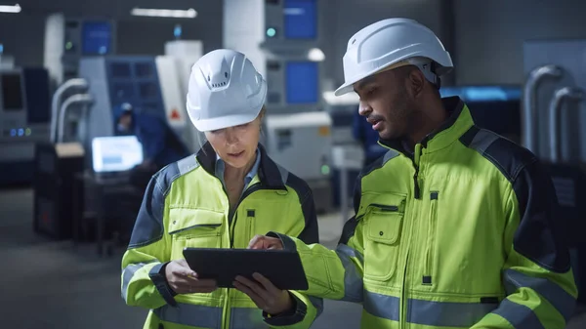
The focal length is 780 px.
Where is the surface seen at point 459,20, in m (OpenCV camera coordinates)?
(2.67, -2.30, 12.59)

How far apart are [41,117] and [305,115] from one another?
508cm

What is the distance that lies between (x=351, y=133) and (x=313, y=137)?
2.56m

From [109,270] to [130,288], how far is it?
4.94m

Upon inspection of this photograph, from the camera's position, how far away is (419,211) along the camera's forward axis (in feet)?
5.86

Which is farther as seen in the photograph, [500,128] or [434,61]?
[500,128]

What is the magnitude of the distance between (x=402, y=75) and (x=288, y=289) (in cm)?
56

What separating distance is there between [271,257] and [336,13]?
12.2m

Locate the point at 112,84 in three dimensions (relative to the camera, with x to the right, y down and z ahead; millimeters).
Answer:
(-2090, -929, 9102)

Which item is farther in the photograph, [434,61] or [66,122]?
[66,122]

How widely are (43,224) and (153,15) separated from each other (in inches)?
325

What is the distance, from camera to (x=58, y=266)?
6918 millimetres

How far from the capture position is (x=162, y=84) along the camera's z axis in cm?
957

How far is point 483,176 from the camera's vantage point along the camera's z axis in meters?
1.72

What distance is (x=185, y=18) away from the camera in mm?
16594

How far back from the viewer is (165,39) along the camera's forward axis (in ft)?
54.6

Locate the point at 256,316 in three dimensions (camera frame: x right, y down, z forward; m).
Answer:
(-0.09, 0.37, 1.93)

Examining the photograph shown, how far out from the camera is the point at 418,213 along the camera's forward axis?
1786mm

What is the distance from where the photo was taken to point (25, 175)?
12.0 metres

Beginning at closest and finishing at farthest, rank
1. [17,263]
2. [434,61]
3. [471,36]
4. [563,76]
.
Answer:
[434,61], [563,76], [17,263], [471,36]

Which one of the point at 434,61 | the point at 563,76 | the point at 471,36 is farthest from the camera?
the point at 471,36

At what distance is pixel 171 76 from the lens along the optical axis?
31.6 feet

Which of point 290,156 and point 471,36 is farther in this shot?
point 471,36
